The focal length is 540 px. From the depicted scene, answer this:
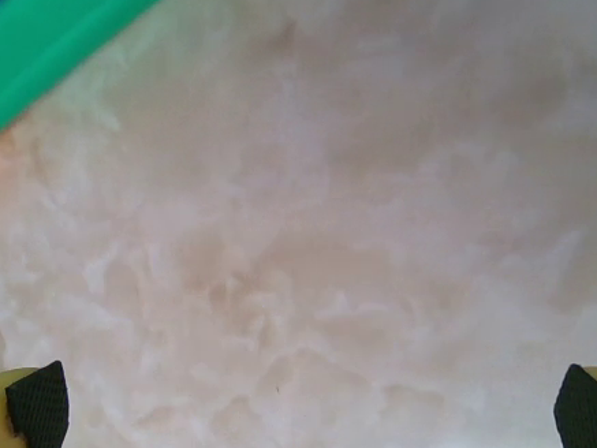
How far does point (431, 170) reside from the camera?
6.01 inches

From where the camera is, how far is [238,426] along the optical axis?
19.5 cm

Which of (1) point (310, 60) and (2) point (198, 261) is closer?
(1) point (310, 60)

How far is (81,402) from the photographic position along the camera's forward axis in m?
0.237

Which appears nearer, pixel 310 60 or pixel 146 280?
pixel 310 60

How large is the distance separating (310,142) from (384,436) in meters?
0.094

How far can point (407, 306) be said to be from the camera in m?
0.160

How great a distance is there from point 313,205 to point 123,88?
0.315 feet

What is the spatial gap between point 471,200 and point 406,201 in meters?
0.019

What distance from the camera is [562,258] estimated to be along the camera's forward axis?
0.451 feet

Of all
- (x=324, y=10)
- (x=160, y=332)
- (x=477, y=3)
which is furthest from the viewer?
(x=160, y=332)

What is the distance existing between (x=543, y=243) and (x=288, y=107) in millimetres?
87

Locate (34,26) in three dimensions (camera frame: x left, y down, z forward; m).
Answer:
(0.086, -0.064, 0.172)

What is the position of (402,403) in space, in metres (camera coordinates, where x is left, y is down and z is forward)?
(-0.031, 0.053, 0.163)

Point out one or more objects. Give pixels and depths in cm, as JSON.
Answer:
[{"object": "green container", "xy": [45, 10], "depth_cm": 16.8}]

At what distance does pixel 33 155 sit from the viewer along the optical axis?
9.49 inches

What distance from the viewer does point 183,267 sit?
202mm

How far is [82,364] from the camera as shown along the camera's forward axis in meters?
0.235
